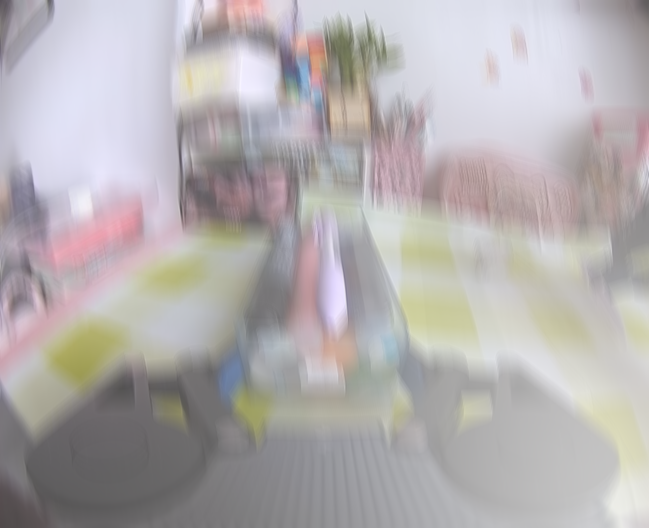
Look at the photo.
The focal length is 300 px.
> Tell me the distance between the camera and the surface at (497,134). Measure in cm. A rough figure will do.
That's 37 cm.
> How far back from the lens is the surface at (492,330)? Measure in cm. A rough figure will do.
The surface at (492,330) sits about 18 cm away.
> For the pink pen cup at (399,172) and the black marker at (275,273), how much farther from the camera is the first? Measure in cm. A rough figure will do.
Estimated 24 cm.
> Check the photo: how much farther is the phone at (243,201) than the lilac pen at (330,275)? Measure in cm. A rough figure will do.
The gap is 19 cm.
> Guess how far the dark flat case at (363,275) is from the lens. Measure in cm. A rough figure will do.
Depth: 15 cm.
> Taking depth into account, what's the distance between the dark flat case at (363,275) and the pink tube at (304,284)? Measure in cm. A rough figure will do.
Estimated: 3 cm.
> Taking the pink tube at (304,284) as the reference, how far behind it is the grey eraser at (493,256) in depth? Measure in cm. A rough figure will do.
11 cm, approximately.
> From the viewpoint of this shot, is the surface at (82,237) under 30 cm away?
no
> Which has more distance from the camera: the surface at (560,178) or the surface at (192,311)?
That would be the surface at (560,178).
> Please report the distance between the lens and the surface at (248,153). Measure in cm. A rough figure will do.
I'd estimate 32 cm.
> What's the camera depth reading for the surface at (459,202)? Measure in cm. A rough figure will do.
36 cm, roughly.
